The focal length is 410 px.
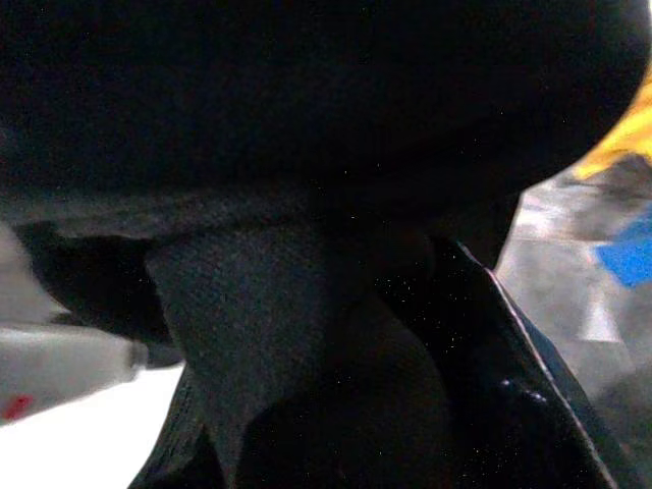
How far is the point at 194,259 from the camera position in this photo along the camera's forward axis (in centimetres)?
5.4

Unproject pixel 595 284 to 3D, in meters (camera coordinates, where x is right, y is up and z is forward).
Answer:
(0.616, -0.104, 0.941)

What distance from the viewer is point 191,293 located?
0.054 meters

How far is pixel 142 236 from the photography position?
0.055m

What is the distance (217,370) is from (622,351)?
111.7cm

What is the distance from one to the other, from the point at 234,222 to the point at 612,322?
110.9 cm

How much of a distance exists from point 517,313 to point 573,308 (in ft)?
3.298

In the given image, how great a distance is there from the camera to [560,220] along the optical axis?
0.964 m

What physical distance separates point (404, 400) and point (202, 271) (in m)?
0.032

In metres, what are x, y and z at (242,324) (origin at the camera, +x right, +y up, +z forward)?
(-0.011, -0.011, 0.054)

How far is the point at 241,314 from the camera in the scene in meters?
0.053

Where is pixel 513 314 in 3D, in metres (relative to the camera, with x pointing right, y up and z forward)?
(0.030, -0.012, 0.066)

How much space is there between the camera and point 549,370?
2.27 inches

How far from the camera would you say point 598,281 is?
94.5 centimetres

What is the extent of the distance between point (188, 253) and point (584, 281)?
107.5 centimetres

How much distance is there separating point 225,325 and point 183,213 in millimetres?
16

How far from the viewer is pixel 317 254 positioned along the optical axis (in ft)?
0.180

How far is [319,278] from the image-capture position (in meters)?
0.055
